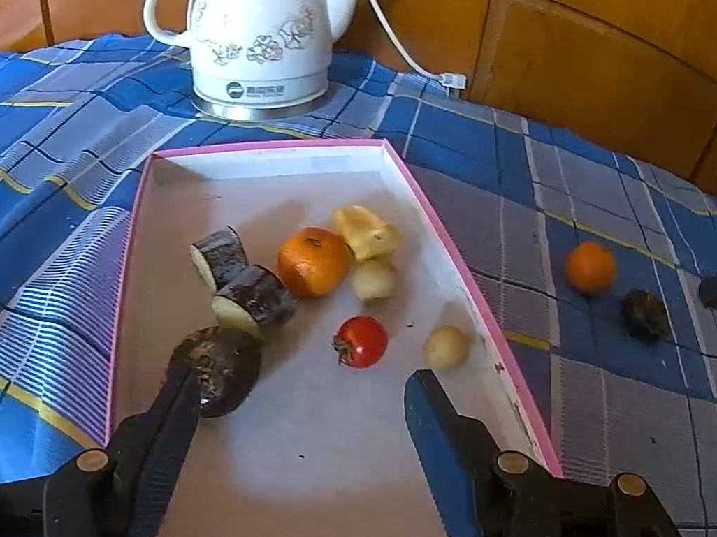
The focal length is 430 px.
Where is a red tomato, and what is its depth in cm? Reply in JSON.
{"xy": [360, 342], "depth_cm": 20.4}
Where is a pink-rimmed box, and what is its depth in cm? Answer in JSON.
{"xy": [302, 512], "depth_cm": 16.4}
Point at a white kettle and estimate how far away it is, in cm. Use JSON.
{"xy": [263, 20], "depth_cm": 34.8}
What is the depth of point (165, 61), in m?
0.52
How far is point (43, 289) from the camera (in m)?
0.23
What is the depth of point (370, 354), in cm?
20.5
